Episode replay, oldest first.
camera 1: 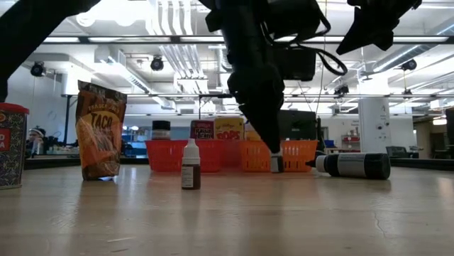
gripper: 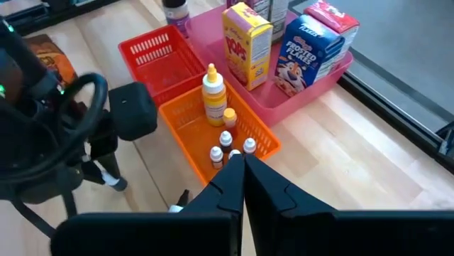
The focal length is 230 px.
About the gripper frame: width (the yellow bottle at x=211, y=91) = 33 millimetres.
